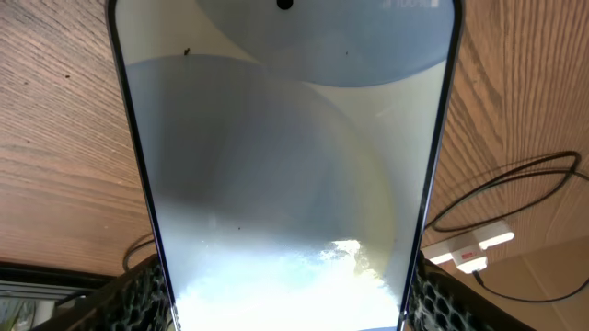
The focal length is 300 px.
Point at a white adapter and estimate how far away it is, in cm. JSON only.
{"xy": [461, 248], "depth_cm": 51.7}
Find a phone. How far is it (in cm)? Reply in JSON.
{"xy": [287, 91], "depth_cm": 6.5}
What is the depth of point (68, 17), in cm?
13.6
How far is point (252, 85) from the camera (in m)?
0.07
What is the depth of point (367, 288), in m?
0.09
